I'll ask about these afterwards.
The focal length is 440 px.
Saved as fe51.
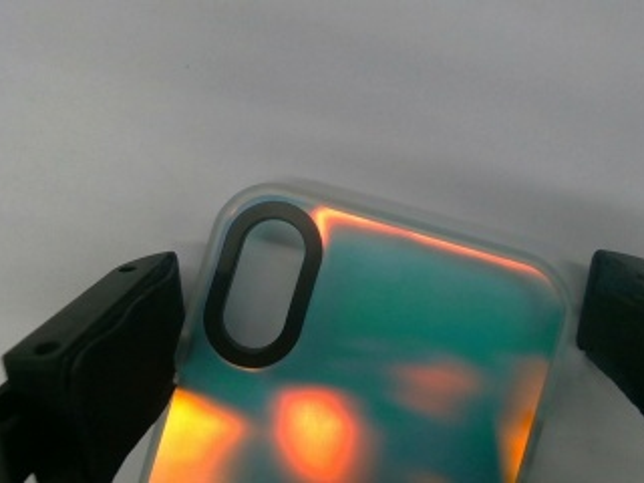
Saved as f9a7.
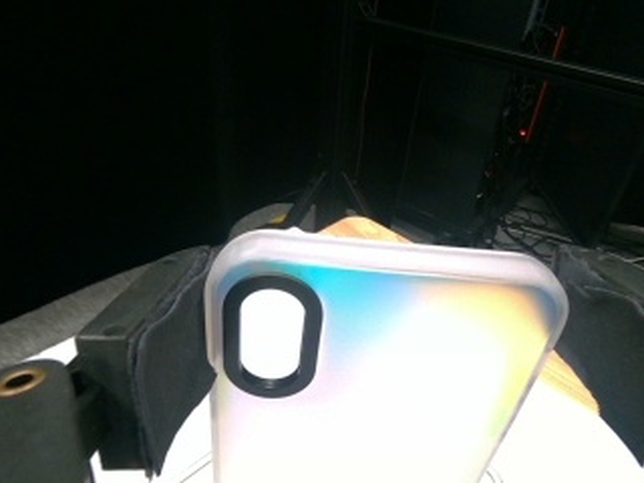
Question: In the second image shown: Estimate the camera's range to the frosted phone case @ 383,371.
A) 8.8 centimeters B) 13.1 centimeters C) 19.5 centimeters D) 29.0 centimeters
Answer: A) 8.8 centimeters

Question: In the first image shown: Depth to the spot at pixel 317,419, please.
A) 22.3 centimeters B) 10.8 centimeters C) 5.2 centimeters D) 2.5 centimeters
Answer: B) 10.8 centimeters

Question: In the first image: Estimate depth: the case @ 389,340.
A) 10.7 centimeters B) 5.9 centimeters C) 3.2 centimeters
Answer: A) 10.7 centimeters

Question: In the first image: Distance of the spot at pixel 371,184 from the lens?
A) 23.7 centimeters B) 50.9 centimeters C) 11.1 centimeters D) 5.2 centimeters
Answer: C) 11.1 centimeters

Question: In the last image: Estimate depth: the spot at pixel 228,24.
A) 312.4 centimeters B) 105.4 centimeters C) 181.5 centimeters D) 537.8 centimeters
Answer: B) 105.4 centimeters

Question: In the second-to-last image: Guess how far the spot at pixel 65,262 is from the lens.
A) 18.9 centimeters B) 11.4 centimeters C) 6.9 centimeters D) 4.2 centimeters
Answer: B) 11.4 centimeters

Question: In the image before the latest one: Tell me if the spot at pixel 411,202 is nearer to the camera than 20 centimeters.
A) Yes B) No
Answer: A) Yes

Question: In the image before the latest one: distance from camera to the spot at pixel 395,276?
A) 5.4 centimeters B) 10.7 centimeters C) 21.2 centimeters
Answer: B) 10.7 centimeters

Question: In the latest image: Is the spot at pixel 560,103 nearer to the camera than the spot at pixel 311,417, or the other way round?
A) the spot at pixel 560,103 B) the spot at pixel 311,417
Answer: B) the spot at pixel 311,417

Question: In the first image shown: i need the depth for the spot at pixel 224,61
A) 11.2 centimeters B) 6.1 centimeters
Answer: A) 11.2 centimeters

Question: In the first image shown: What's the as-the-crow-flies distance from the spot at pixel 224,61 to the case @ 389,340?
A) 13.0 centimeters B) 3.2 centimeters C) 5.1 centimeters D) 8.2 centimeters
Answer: D) 8.2 centimeters

